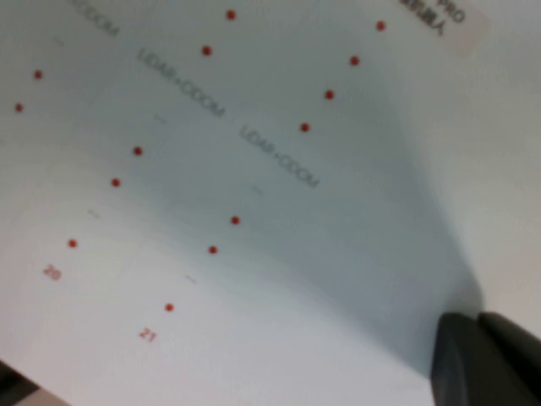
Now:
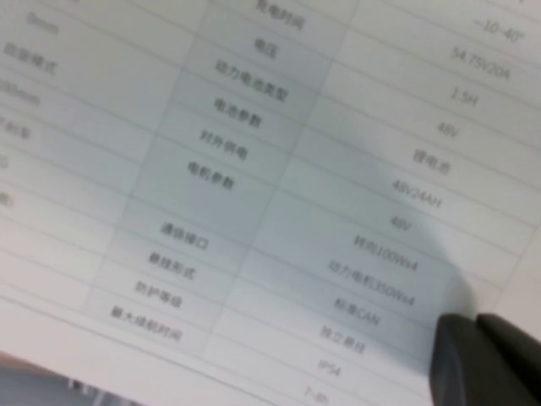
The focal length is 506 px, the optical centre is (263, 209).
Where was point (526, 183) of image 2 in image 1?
out of view
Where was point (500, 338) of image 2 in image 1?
on the gripper
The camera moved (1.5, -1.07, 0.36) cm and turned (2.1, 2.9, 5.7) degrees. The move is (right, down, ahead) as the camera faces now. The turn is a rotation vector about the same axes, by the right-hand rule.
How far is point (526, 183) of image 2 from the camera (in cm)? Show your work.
Same point in image 1: out of view, so can't triangulate
Depth by eye ≈ 11.8 cm
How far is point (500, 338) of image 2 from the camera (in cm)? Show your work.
Same point in image 1: it moves with the camera, so can't triangulate
Depth by eye ≈ 10.0 cm
